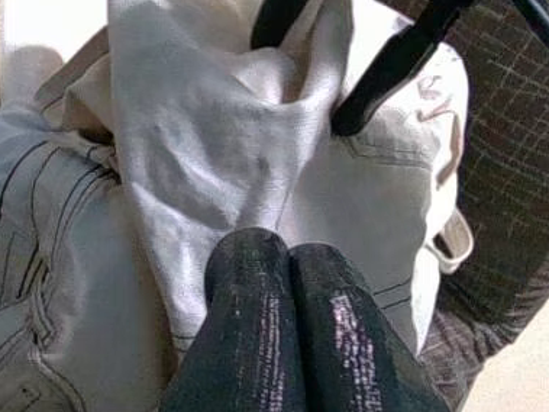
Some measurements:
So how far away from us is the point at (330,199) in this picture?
11.4 in
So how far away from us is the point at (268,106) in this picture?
9.8 in
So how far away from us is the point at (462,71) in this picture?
15.5 in
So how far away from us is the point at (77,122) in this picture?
11.5 in
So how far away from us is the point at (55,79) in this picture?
11.8 in
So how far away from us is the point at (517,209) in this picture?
21.2 in
